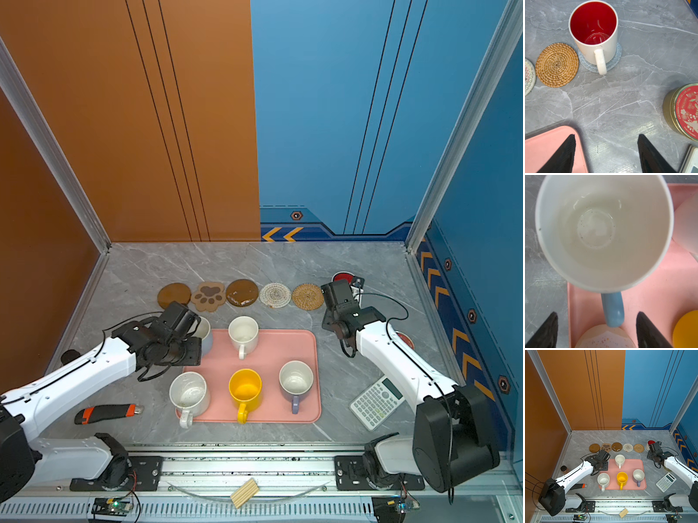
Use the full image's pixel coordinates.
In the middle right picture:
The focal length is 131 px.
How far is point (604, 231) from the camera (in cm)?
17.9
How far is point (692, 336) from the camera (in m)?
0.164
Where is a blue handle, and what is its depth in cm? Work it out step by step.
Pixel: (613, 308)
Opposite edges: (603, 311), (623, 308)
Size in pixels = √((623 - 603)² + (311 - 308)²) = 20 px
Actual size ≈ 1.4 cm
Depth = focal length × actual size / size in pixels = 131 × 1.4 / 20 = 9.2 cm
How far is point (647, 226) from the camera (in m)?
0.100
